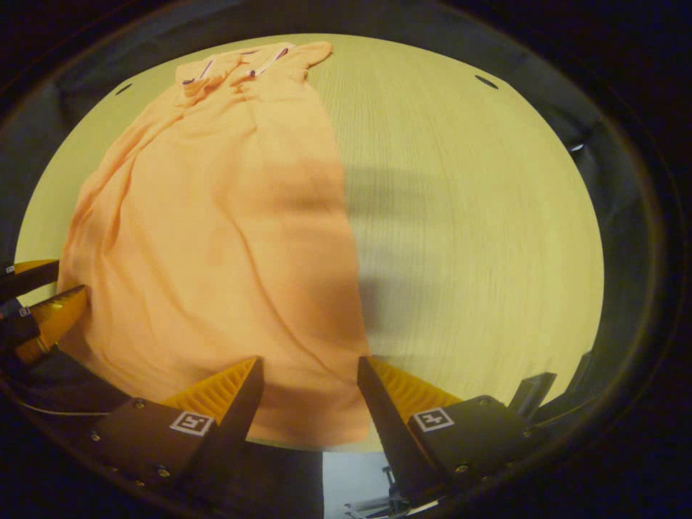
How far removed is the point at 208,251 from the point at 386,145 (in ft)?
0.531

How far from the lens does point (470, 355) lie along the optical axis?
0.453 ft

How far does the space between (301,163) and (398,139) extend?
0.287 ft

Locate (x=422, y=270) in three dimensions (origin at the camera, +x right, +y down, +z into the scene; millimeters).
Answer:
(50, 8, 146)

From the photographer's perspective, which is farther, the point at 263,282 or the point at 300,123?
the point at 300,123

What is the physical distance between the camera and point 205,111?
0.505 feet

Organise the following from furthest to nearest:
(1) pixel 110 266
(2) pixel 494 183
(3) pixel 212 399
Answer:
(2) pixel 494 183 > (1) pixel 110 266 > (3) pixel 212 399

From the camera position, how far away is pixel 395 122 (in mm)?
174

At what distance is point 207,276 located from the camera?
127 mm

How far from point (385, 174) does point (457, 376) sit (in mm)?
175

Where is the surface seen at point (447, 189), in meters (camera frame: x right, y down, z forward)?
(0.081, -0.061, 0.161)

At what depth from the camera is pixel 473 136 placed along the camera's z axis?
0.600 feet

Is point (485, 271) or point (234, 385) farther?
point (485, 271)

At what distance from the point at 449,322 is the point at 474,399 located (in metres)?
0.073

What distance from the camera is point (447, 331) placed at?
140 mm

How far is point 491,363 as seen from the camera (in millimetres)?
139

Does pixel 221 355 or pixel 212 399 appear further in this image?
pixel 221 355

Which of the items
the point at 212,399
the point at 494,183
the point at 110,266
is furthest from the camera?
the point at 494,183

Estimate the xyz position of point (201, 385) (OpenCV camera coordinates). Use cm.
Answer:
(-7.2, 7.5, 8.5)

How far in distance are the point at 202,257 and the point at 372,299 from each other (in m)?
0.113

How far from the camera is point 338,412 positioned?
0.413ft

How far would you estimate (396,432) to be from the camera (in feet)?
0.231

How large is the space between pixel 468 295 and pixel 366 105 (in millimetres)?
207
